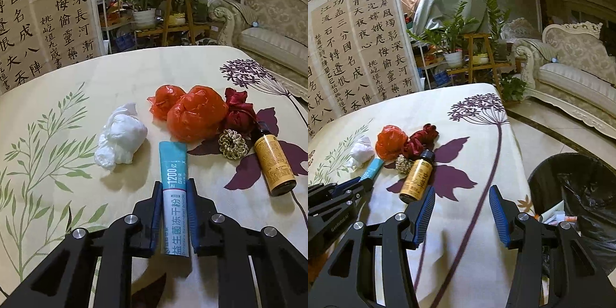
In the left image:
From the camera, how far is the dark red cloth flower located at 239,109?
151 mm.
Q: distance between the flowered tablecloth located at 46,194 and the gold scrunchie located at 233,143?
178 mm.
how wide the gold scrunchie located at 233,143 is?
24 mm.
